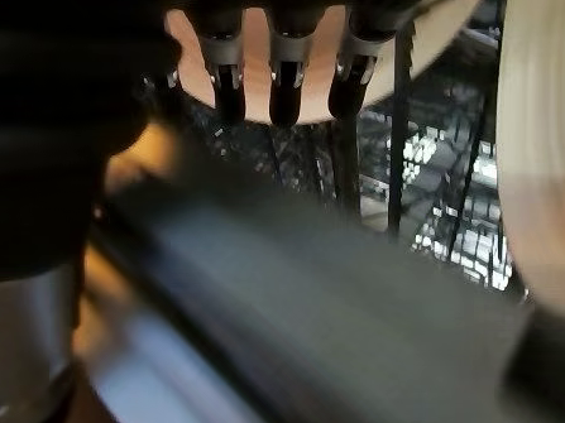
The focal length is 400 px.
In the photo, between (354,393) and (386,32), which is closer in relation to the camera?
(354,393)

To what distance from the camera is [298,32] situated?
0.428 ft

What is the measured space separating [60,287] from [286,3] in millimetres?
70

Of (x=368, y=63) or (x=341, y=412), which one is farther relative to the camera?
(x=368, y=63)

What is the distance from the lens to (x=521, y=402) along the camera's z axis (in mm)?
105

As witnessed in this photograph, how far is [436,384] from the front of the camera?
3.69 inches

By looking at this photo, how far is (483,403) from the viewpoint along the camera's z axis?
99 mm

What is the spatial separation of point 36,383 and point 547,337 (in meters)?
0.095

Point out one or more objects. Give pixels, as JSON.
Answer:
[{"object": "pale plate", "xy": [384, 75]}]

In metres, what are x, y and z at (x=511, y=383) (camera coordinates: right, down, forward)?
(0.056, 0.043, 0.106)

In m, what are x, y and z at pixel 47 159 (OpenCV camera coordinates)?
(-0.032, -0.007, 0.051)

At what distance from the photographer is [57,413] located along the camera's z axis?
0.081 metres

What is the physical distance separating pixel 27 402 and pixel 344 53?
0.141 m

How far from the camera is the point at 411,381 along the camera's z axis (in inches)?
3.21

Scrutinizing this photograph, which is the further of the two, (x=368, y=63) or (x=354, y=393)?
(x=368, y=63)

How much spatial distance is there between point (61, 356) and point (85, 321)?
23mm

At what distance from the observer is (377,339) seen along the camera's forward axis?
0.069m

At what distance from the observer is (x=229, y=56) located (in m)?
0.143
